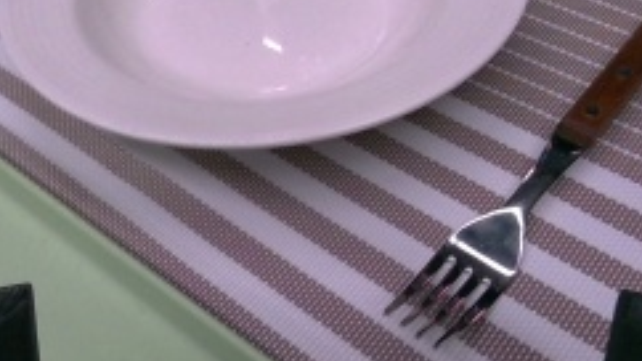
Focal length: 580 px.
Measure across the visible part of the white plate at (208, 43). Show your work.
Real span: about 17.7 cm
Opposite edges: (3, 45), (502, 45)
Span in pixels = 502 - 3 = 499 px
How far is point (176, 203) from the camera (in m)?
0.212
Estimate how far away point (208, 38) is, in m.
0.250
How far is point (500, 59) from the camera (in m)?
0.241
